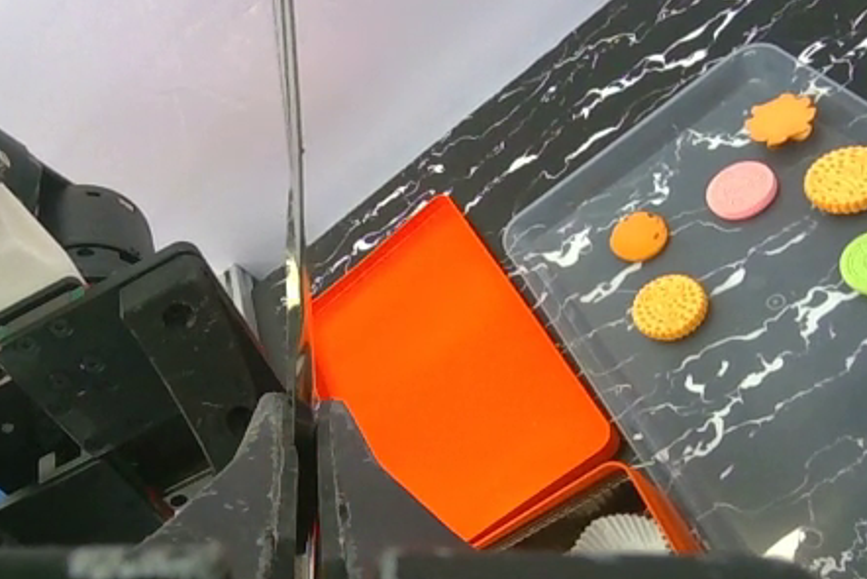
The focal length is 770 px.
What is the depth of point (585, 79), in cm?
70.2
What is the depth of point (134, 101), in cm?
78.8
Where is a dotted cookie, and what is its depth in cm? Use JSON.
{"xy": [850, 179], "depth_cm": 47.6}
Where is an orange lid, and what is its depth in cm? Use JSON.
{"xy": [471, 407], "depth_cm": 59.7}
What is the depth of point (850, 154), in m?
0.48
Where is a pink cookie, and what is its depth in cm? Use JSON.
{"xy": [740, 191], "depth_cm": 53.1}
